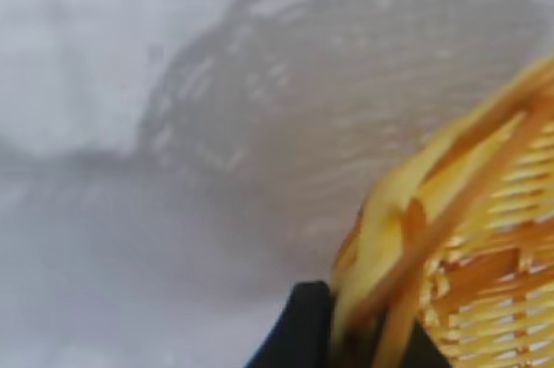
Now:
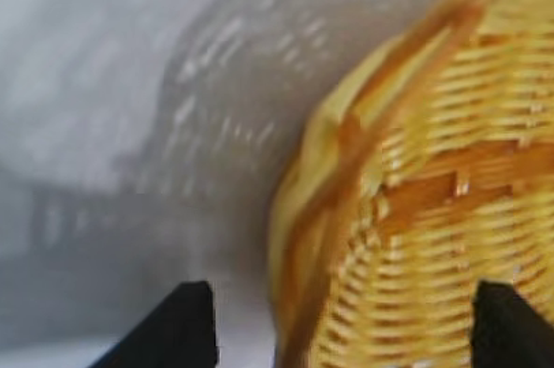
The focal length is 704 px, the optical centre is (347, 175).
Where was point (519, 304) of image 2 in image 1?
on the gripper
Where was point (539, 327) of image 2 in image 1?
on the gripper
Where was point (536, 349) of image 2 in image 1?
on the gripper
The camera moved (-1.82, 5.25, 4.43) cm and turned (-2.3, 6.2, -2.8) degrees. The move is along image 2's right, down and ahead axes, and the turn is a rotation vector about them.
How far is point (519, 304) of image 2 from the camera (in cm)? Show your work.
In image 1: it moves with the camera, so can't triangulate
Depth by eye ≈ 11.2 cm
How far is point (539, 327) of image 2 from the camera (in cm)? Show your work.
In image 1: it moves with the camera, so can't triangulate
Depth by eye ≈ 10.4 cm
